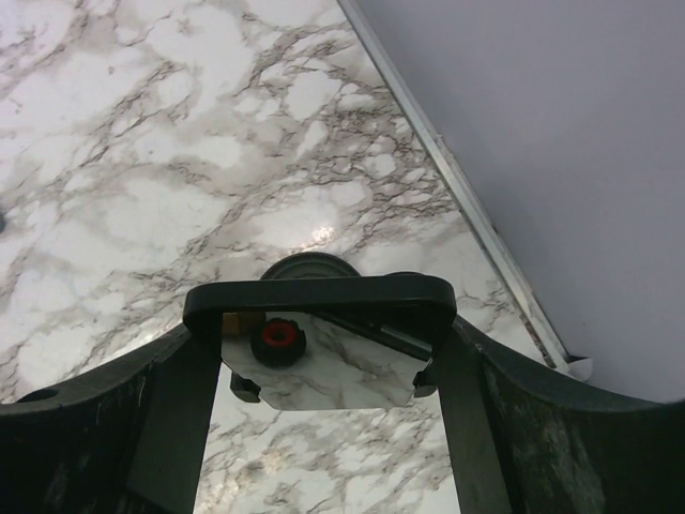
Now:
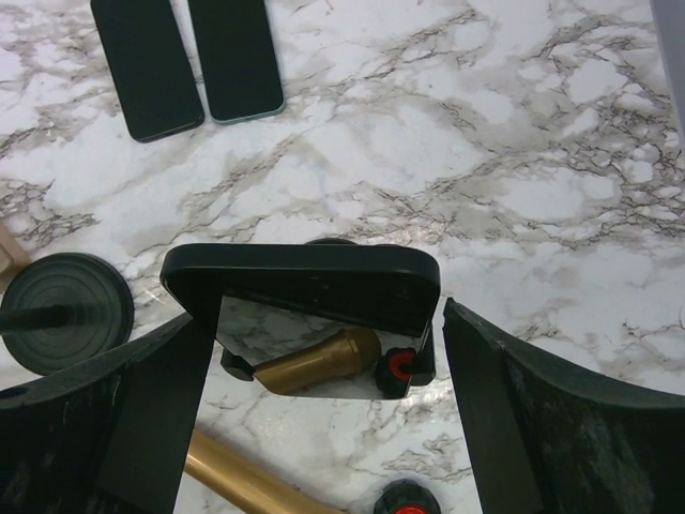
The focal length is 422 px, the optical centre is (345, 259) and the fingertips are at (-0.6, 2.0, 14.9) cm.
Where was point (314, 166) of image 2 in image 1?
[58, 273]
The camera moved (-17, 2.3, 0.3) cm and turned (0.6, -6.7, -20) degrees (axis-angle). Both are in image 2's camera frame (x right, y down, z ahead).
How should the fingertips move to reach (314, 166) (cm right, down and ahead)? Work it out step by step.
In image 1: (58, 273)
Lens distortion: small
Corrected for the turn = (58, 273) rotated by (-0.6, 6.7, 20) degrees = (135, 192)
Disparity in x = 135 - 314 = -179 px
Pixels from centre = 135 - 345 = -210 px
Depth = (focal length * move right - pixels from centre * move ahead) / disparity = (422 * (-17) - (-210) * 0.3) / (-179) = (-7174 - (-63)) / (-179) = -7111 / (-179) = 39.7 cm
Right of the camera = (x - centre x) * depth / focal length = (314 - 345) * 39.7 / 422 = -2.9 cm
Down from the camera = (y - centre y) * depth / focal length = (166 - 259) * 39.7 / 422 = -8.7 cm
Offset = (right, down, depth) - fingertips = (-2.9, -8.7, 39.7) - (-0.6, 2.0, 14.9) = (-2.3, -10.7, 24.8) cm
Between the fingers? no
